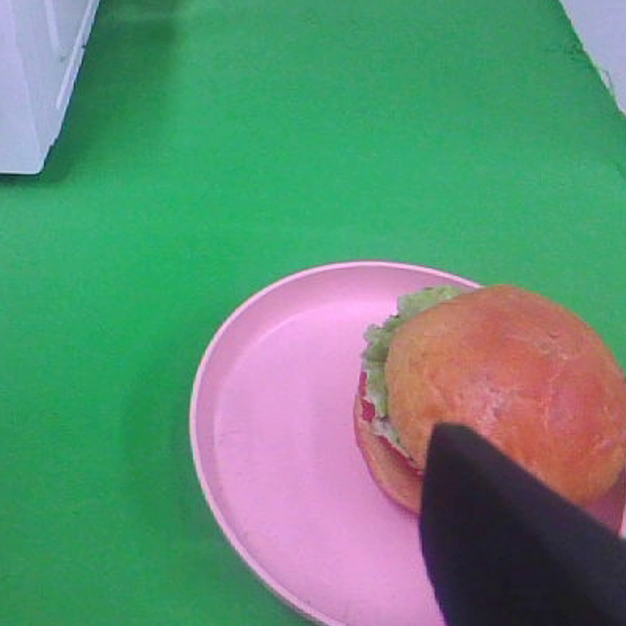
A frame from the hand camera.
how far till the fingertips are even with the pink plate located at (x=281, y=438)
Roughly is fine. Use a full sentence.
The axial distance from the jaws to the pink plate located at (x=281, y=438) is 24 cm.
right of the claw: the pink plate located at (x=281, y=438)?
yes
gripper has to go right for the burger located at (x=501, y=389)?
yes
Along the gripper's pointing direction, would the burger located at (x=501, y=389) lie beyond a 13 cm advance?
yes
